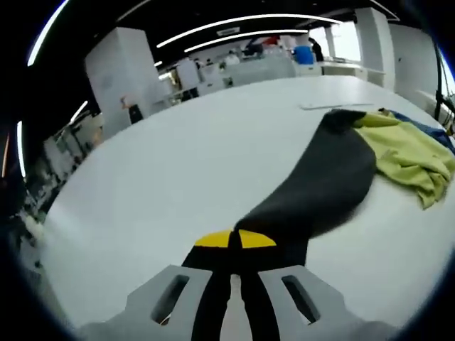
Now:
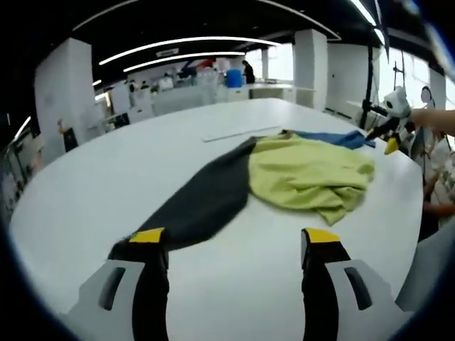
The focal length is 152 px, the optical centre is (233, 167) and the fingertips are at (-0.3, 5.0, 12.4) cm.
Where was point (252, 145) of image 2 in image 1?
[360, 117]
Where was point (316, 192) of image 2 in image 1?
[416, 170]
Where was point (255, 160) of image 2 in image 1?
[367, 133]
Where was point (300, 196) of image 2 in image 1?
[404, 171]
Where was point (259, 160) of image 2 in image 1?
[371, 134]
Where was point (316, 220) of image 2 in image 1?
[413, 199]
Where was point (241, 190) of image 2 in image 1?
[367, 159]
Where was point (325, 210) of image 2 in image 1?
[421, 191]
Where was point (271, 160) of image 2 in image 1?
[381, 135]
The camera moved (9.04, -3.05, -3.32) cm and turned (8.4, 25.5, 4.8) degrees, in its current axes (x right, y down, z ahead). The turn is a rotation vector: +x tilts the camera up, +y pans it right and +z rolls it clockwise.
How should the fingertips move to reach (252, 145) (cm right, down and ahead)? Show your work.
In image 1: (360, 117)
Lens distortion: too large to triangulate
Depth ≈ 36.0 cm
Right of the camera = (x - centre x) * depth / focal length = (252 - 233) * 36.0 / 152 = 4.5 cm
Down from the camera = (y - centre y) * depth / focal length = (145 - 167) * 36.0 / 152 = -5.2 cm
Offset = (right, down, depth) - fingertips = (4.5, -5.2, 36.0) - (-0.3, 5.0, 12.4) = (4.8, -10.2, 23.6) cm
Is that point where the fingertips would close? no
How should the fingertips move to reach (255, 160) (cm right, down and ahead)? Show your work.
In image 1: (367, 133)
Lens distortion: too large to triangulate
Depth ≈ 33.0 cm
Right of the camera = (x - centre x) * depth / focal length = (255 - 233) * 33.0 / 152 = 4.8 cm
Down from the camera = (y - centre y) * depth / focal length = (160 - 167) * 33.0 / 152 = -1.5 cm
Offset = (right, down, depth) - fingertips = (4.8, -1.5, 33.0) - (-0.3, 5.0, 12.4) = (5.1, -6.5, 20.6) cm
Is that point where the fingertips would close? no
